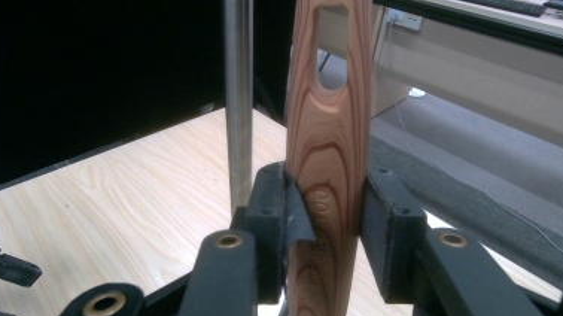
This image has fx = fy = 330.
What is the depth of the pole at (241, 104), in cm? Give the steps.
Real size ≈ 1.6 cm
Edges: (227, 104), (252, 104)
Apparent size = 252 - 227 = 25 px
Depth = focal length * real size / apparent size = 330 * 1.6 / 25 = 21.1 cm
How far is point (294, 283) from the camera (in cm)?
11.5
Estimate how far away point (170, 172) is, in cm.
52.5
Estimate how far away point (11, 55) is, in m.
1.024
